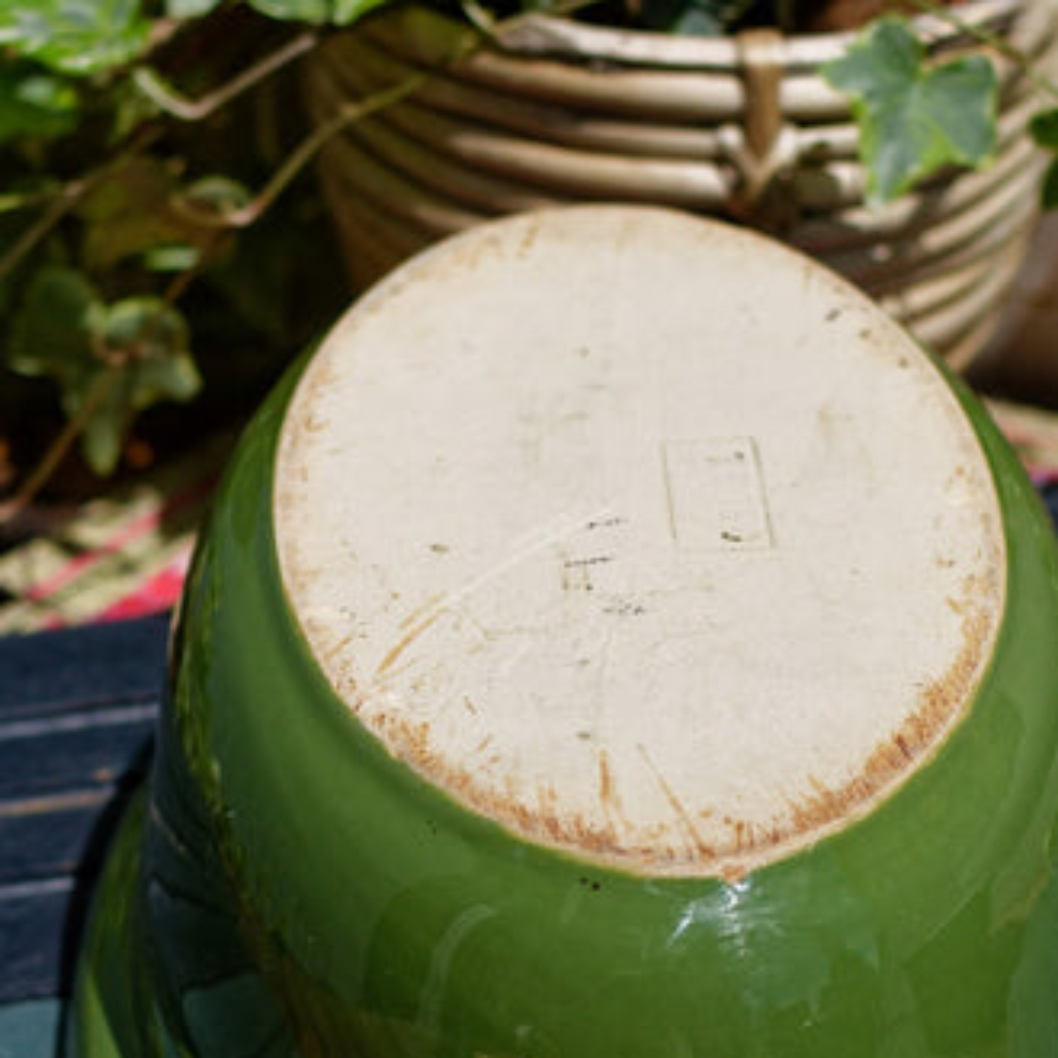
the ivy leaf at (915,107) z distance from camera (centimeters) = 76.7
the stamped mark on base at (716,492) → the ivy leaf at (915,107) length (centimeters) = 20.8
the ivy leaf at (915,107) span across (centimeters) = 4.4
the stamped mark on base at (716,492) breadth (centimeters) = 2.0
